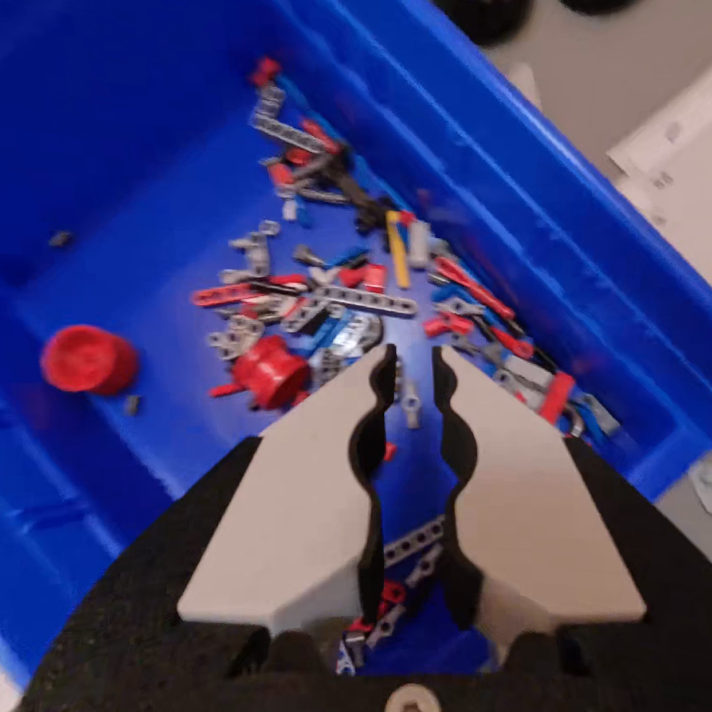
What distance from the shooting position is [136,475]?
0.229 metres

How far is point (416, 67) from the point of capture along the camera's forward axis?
0.543 ft

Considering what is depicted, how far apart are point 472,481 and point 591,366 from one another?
0.447 ft

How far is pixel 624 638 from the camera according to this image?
53 millimetres

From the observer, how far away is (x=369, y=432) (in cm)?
10.0

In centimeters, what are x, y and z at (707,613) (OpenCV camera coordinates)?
(4.9, 3.6, 5.4)

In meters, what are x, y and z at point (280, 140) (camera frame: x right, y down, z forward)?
(-0.034, -0.106, 0.253)

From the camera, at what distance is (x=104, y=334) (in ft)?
0.774

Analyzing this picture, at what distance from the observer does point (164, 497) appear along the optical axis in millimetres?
230

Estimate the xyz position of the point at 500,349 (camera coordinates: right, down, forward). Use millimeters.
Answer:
(72, -1, 218)

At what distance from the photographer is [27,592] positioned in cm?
14.9

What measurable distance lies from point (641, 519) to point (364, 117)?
201 mm

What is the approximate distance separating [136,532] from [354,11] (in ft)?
0.704

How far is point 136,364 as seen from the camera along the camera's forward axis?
24.9cm

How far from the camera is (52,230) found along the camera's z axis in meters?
0.261
